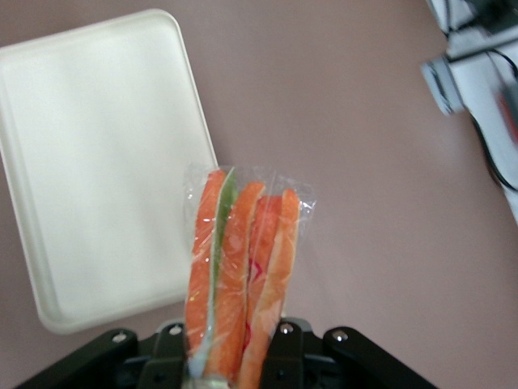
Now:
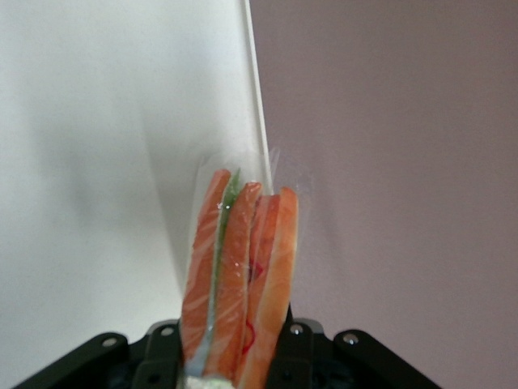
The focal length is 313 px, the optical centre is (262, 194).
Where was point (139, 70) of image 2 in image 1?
[136, 99]
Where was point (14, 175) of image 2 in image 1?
[78, 164]
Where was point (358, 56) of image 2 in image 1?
[256, 69]
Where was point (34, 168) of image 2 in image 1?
[88, 159]
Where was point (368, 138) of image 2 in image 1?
[270, 113]
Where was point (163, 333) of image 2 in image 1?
on the gripper
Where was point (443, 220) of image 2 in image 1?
[328, 155]
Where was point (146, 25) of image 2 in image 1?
[137, 75]
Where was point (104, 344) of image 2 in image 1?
on the gripper
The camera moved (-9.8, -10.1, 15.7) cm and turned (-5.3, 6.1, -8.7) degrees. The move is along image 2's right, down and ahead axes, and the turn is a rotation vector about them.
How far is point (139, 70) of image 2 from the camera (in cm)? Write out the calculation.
Match in image 1: (136, 99)
Lens distortion: small
With the camera's turn undone = (136, 99) rotated by (5.3, -6.1, 8.7) degrees = (110, 38)
Parallax in y = 38 - 70 = -32 px
Pixels from centre = 38 - 194 = -156 px
Depth = (focal length * move down - pixels from centre * move ahead) / parallax = (313 * (-10.1) - (-156) * 15.7) / (-32) = (-3161.3 - (-2449.2)) / (-32) = -712.1 / (-32) = 22.3 cm
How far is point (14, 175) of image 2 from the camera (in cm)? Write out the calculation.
Match in image 1: (78, 164)
Lens distortion: small
With the camera's turn undone = (78, 164) rotated by (5.3, -6.1, 8.7) degrees = (36, 98)
Parallax in y = 98 - 175 = -77 px
Pixels from centre = 98 - 194 = -96 px
Depth = (focal length * move down - pixels from centre * move ahead) / parallax = (313 * (-10.1) - (-96) * 15.7) / (-77) = (-3161.3 - (-1507.2)) / (-77) = -1654.1 / (-77) = 21.5 cm
